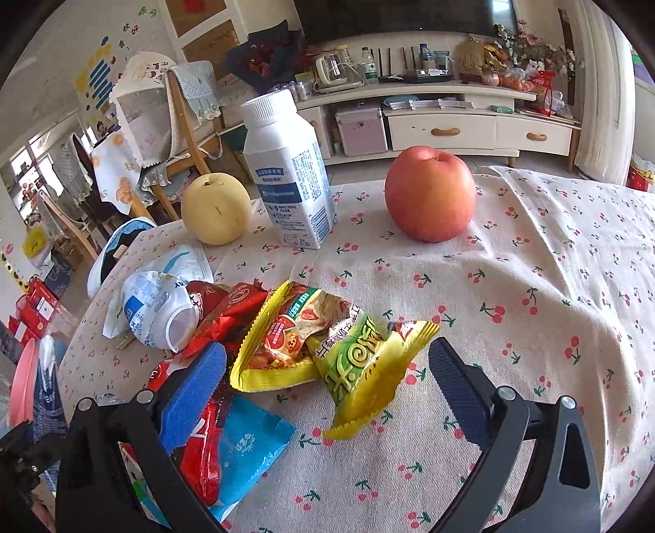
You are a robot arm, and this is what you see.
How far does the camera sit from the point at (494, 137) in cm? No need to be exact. 92 centimeters
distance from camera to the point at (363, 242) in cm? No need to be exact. 22 centimeters
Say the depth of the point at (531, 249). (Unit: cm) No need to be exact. 16 centimeters
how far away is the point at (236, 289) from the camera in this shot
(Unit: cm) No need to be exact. 16 centimeters
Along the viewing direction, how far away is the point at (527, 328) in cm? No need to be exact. 12 centimeters
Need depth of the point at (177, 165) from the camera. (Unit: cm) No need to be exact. 111 centimeters
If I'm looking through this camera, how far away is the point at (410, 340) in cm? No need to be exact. 12 centimeters
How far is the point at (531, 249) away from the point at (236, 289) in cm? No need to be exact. 23 centimeters
